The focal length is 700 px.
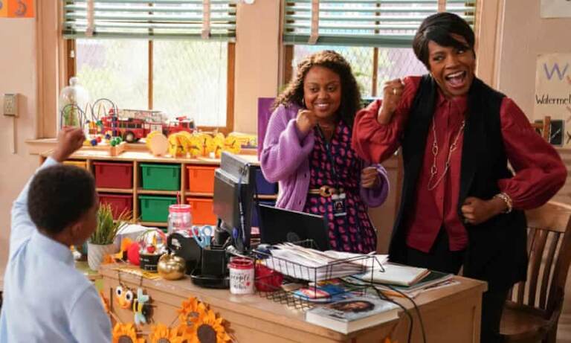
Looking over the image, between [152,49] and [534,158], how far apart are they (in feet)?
8.96

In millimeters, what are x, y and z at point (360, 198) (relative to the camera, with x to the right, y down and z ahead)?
(277, 99, 2596)

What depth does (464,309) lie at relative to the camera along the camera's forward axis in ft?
6.59

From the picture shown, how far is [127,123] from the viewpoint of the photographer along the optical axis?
4.12 m

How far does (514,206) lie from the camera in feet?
6.97

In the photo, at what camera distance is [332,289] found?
1.88m

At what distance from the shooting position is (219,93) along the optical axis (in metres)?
4.22

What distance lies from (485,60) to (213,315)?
2.57 meters

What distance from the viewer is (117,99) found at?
431cm

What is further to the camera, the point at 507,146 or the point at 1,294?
the point at 1,294

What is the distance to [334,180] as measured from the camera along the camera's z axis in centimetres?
254

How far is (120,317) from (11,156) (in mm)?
2298

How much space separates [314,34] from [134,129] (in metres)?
1.19

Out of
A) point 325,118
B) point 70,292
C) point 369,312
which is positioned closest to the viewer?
point 70,292

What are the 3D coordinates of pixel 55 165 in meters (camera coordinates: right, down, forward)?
(-0.50, -0.01, 1.51)

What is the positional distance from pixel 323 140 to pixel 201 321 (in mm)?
921

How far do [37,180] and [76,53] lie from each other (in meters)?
2.99

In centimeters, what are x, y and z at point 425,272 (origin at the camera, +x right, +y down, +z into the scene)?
(41, 29, 204)

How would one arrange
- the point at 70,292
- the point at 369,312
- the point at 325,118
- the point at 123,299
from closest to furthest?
the point at 70,292, the point at 369,312, the point at 123,299, the point at 325,118

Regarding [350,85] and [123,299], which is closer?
[123,299]

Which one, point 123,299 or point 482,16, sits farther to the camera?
point 482,16

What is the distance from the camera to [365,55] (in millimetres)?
4117

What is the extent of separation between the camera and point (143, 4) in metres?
4.12
